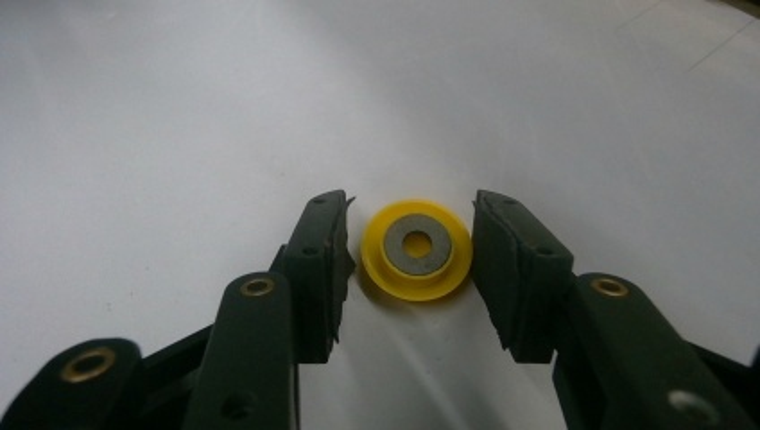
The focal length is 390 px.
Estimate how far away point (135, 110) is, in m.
0.135
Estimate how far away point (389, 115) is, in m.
0.134
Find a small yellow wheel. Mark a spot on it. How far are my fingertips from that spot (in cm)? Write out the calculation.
Where the fingertips would meet: pixel (410, 237), depth ≈ 11.2 cm
Small yellow wheel: pixel (414, 240), depth ≈ 10.5 cm
Ahead = object depth - fingertip depth = 10.5 - 11.2 = -0.7 cm
Right of the fingertips ≈ 0.1 cm
Down from the fingertips ≈ 0.1 cm
Straight-line distance = sqrt(ahead^2 + right^2 + down^2) = sqrt((-0.7)^2 + 0.1^2 + 0.1^2) = 0.7 cm
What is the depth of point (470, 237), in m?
0.096
